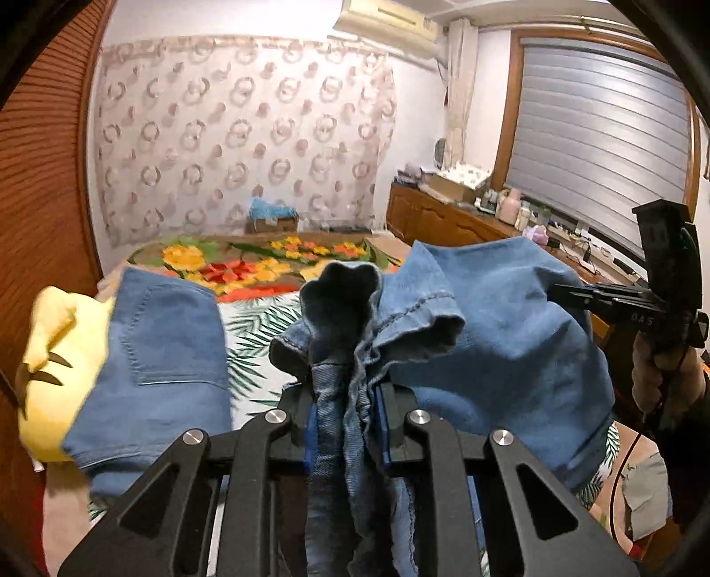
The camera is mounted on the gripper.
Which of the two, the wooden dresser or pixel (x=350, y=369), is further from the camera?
the wooden dresser

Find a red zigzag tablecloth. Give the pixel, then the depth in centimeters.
not in frame

